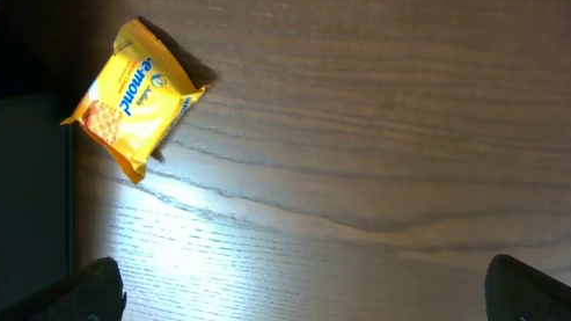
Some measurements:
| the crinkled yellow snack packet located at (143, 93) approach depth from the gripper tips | 13.9 cm |
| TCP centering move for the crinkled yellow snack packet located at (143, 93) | left: 9.1 cm and up: 0.9 cm |
